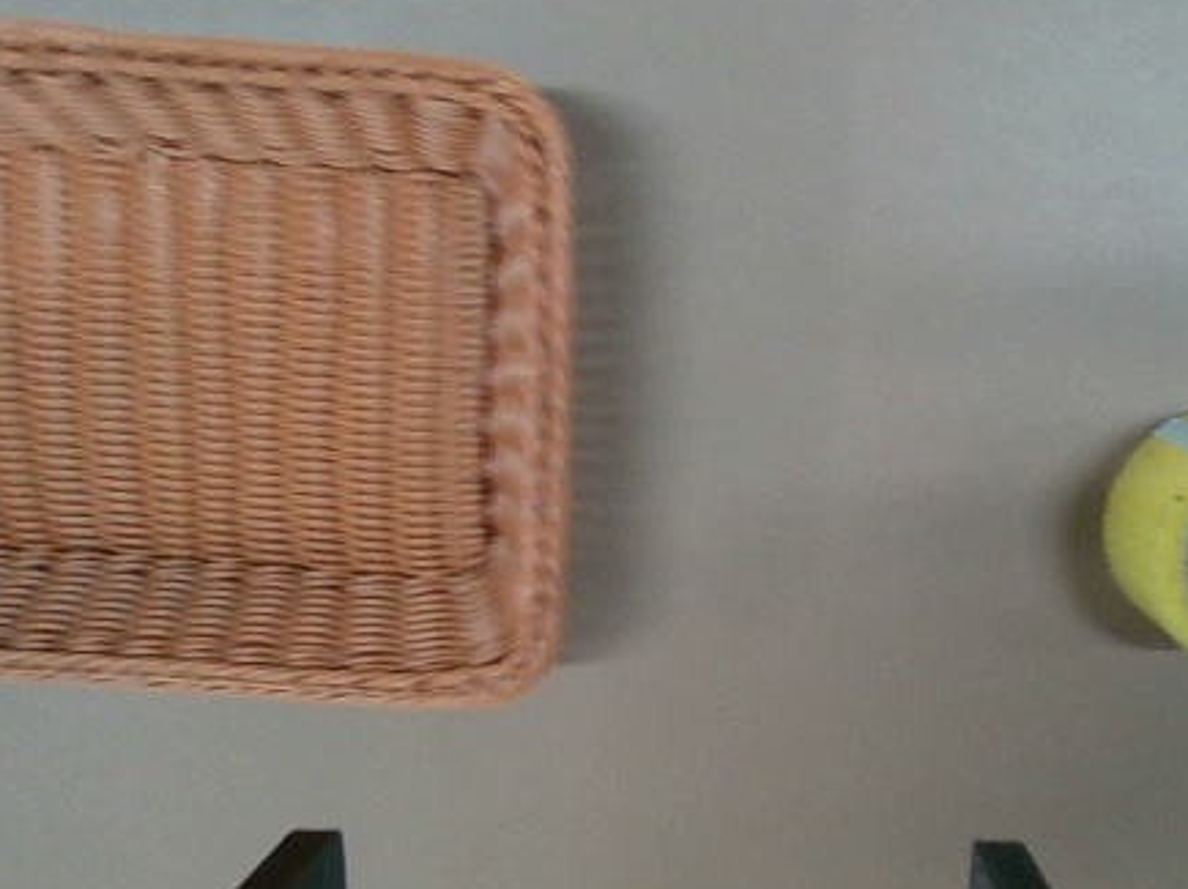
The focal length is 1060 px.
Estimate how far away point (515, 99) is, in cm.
36.9
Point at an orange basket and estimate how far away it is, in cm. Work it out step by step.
Pixel: (209, 313)
Endpoints: (177, 687), (220, 43)
Span in pixels = √((220 - 177)² + (687 - 43)²) = 645 px
True span ≈ 24.5 cm
Depth = focal length · true span / span in pixels = 1060 · 24.5 / 645 = 40.3 cm
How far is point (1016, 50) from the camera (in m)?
0.43
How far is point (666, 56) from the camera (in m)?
0.43
